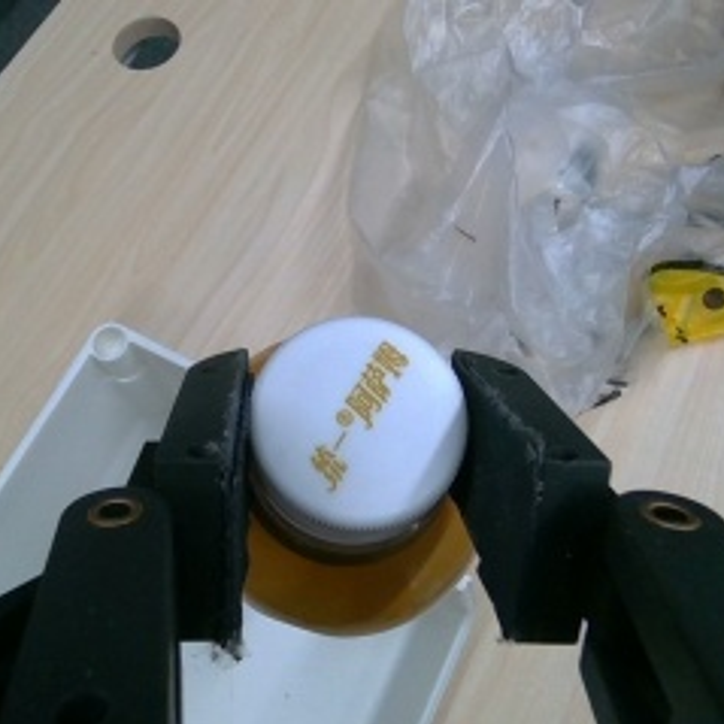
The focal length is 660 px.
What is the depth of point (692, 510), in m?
0.07
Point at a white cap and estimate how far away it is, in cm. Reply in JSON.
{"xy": [358, 431], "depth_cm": 9.1}
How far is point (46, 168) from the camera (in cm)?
44.0
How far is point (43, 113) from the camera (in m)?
0.46
